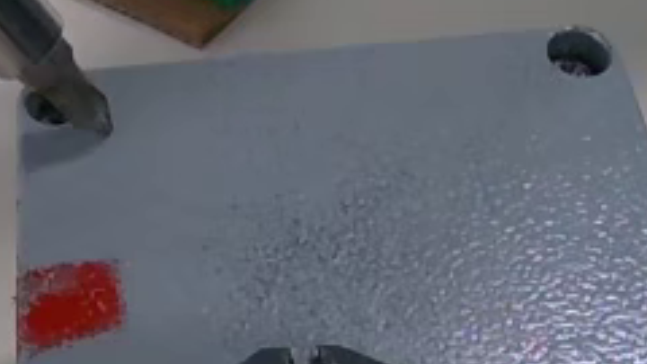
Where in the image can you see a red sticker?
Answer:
(71, 306)
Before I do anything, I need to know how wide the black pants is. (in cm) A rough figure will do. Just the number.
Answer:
Not in view
